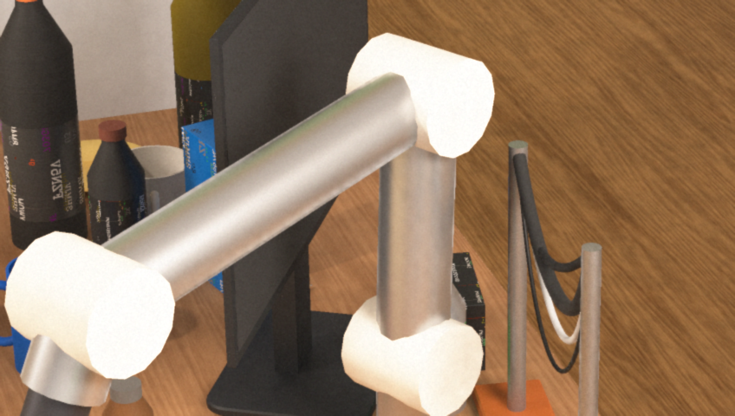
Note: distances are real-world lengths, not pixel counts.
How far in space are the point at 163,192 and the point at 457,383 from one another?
0.603m

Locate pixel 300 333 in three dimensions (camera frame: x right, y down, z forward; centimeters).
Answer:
(-6.8, 12.8, 235.8)

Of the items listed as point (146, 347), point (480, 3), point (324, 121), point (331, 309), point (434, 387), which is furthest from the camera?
point (480, 3)

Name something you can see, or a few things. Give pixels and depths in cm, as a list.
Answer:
- monitor [253,107]: 208.5 cm

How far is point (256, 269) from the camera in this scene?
213.8 cm

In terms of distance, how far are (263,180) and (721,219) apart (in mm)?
2514

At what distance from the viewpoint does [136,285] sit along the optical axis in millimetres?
1728

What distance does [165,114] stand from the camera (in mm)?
3005

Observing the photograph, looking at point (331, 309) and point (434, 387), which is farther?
point (331, 309)

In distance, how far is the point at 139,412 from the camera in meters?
2.154

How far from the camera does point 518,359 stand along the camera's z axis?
7.379 feet

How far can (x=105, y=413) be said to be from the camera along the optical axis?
2162 mm

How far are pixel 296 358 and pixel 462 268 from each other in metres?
0.204

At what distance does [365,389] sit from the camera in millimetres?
2331

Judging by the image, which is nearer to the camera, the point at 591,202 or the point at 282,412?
the point at 282,412

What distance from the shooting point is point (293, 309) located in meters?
2.332

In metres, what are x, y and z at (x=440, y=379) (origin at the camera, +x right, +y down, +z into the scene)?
(0.066, 0.154, 2.080)

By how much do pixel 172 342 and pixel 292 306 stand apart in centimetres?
18.2
